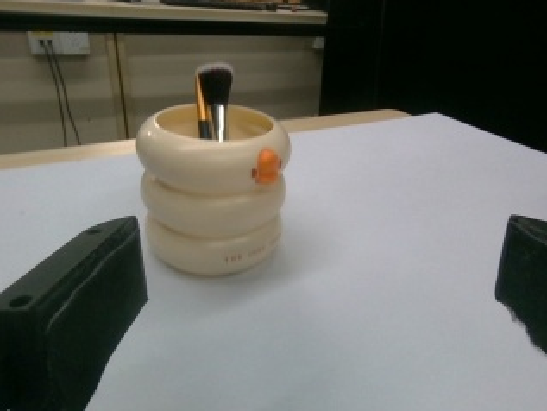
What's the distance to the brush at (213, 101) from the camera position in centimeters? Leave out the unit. 27.5
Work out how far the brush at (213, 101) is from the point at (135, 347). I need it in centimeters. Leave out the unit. 17.3
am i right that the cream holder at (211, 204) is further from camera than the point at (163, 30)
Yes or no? No
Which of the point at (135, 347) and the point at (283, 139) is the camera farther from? point at (283, 139)
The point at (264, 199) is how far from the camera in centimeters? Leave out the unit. 24.5
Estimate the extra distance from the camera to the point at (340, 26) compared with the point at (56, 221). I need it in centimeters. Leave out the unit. 106.3
